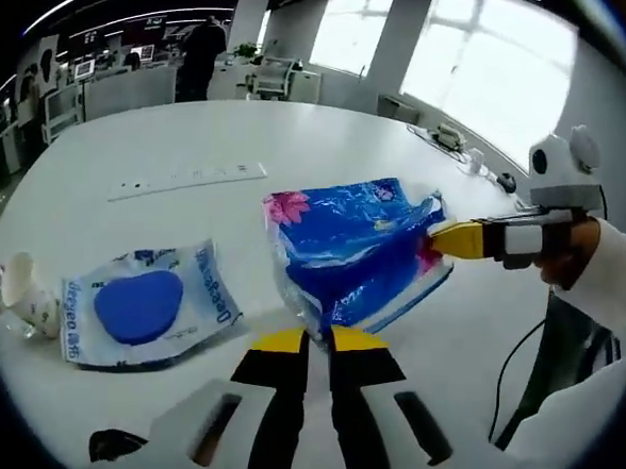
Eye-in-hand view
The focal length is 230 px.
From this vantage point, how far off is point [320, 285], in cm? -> ~12.1cm
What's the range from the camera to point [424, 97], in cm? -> ~188.2cm
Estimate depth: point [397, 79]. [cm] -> ~203.0cm
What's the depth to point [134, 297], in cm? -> ~16.4cm
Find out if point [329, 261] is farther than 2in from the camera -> Yes
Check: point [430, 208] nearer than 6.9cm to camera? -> No
